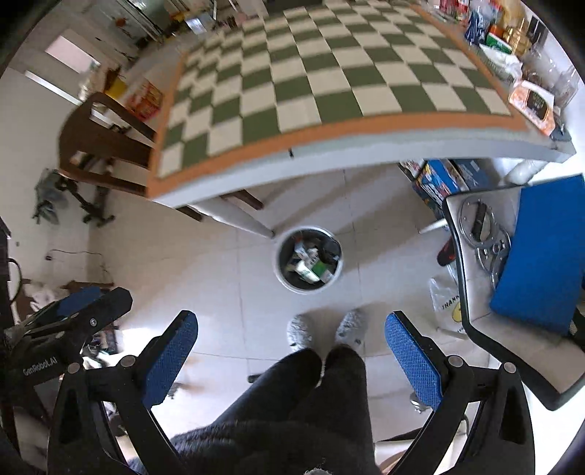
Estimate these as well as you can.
> What distance is point (353, 352) from the camera at?
Relative to the camera, point (353, 352) sits at a depth of 77.8 centimetres.
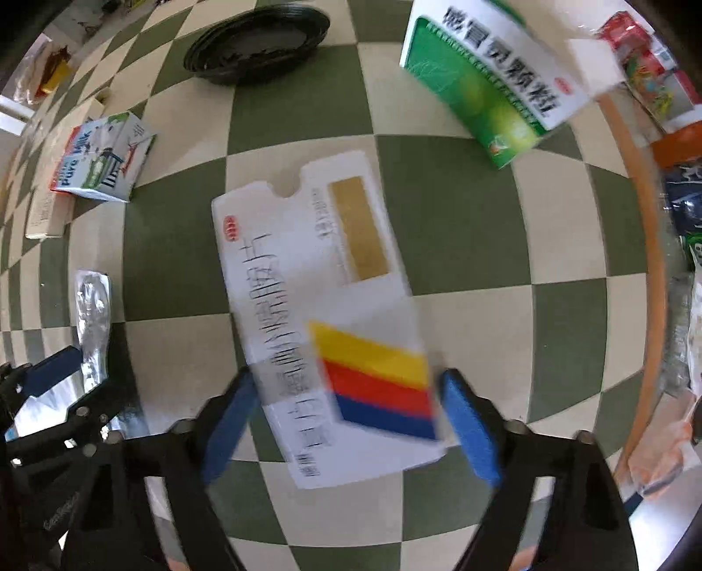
> What distance is point (236, 194) from the camera at?
Relative to the camera, point (236, 194) sits at a depth of 11.0 centimetres.
